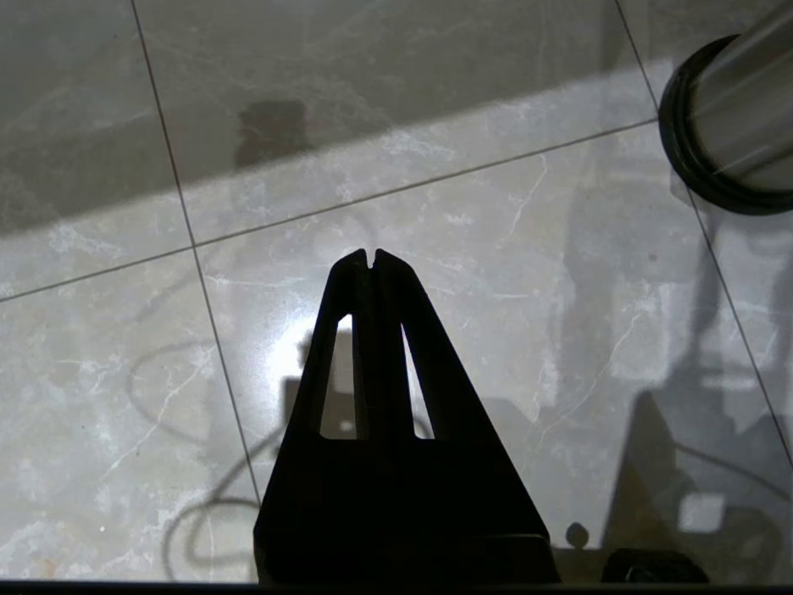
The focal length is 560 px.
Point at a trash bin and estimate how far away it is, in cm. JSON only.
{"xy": [761, 111], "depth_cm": 57.0}
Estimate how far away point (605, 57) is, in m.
0.705
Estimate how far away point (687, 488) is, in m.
0.629
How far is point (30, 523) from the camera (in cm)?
63.1
